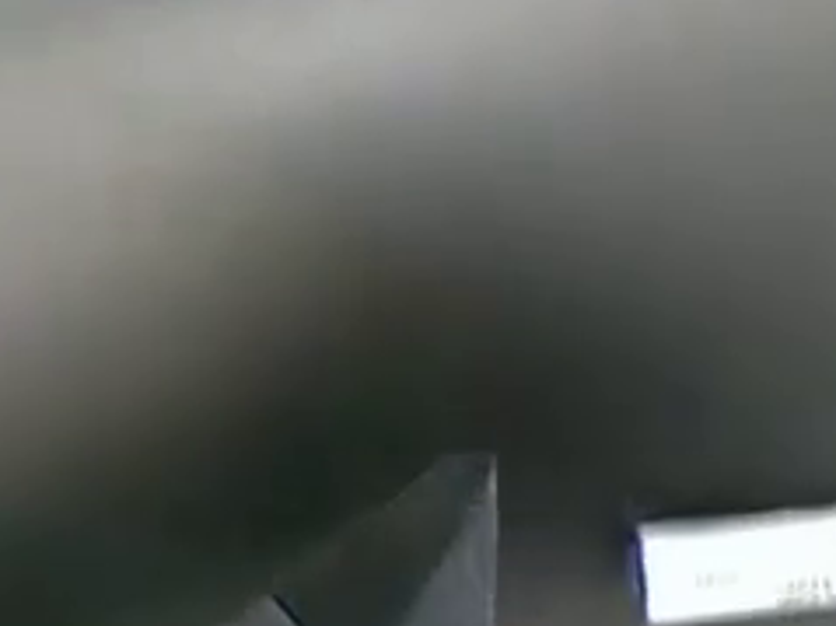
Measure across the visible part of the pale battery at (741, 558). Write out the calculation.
True size ≈ 1.3 cm
Opposite edges: (737, 517), (747, 618)
Size in pixels = √((747 − 737)² + (618 − 517)²) = 101 px
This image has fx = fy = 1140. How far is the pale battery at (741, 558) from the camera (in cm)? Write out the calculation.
Distance from the camera = focal length × true size / size in pixels = 1140 × 1.3 / 101 = 14.7 cm
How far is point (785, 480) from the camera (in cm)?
14.0
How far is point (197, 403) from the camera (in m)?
0.130
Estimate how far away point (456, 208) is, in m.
0.131
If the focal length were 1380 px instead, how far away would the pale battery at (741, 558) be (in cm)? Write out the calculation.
Distance from the camera = focal length × true size / size in pixels = 1380 × 1.3 / 101 = 17.8 cm
